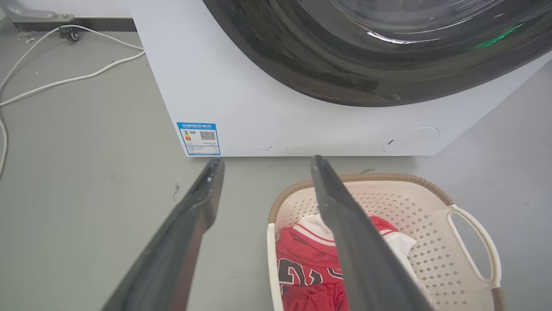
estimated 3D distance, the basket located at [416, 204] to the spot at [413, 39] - 11.0 inches
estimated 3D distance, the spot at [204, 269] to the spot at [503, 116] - 41.2 inches
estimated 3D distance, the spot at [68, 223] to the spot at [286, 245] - 17.4 inches
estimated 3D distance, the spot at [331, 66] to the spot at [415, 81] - 5.0 inches
